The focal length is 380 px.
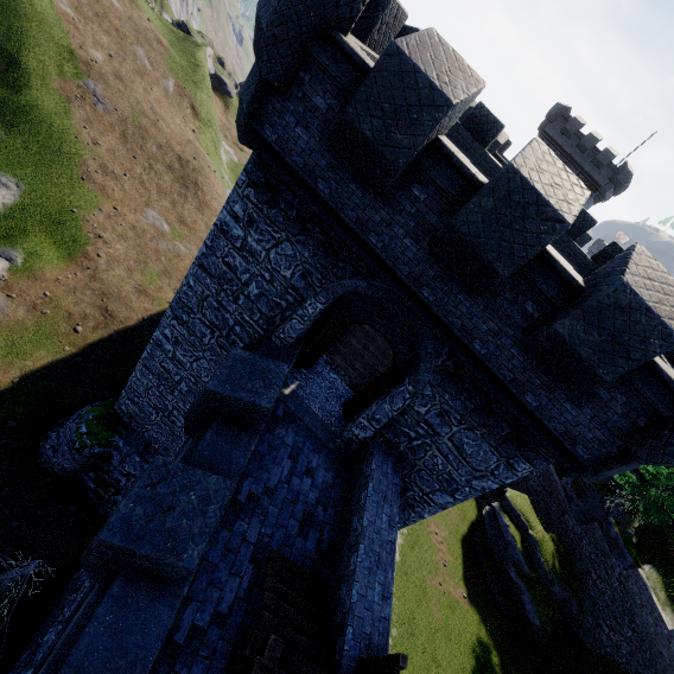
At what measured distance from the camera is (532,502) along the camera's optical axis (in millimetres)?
28659

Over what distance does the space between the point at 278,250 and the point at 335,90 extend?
354cm

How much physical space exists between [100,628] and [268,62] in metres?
8.95

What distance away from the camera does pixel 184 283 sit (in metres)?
10.9

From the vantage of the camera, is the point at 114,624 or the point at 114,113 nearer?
the point at 114,624

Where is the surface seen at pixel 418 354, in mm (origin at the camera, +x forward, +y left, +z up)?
(10047, -2146, -465)

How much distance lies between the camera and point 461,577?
2342 centimetres

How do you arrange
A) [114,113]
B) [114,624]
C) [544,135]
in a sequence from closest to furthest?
[114,624] → [114,113] → [544,135]

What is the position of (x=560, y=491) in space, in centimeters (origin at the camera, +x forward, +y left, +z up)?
(2786, -1656, -1150)

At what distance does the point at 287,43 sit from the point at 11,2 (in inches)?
1238

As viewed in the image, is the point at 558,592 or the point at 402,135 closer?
the point at 402,135

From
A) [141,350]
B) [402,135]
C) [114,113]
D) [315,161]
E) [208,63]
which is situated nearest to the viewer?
[402,135]

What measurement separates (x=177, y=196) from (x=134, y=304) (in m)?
11.5

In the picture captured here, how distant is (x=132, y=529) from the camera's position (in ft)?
16.7

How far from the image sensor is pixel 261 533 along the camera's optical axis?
7828mm

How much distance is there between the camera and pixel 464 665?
64.9 feet

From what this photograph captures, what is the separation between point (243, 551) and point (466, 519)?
80.2 ft

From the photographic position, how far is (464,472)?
9.53m

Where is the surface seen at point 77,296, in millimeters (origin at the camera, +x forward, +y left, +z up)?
(19536, 13317, 2081)

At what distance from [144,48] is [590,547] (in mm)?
50766

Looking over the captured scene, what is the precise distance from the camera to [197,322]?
1118 cm

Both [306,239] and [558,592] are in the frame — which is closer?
[306,239]

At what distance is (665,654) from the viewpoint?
65.7 ft
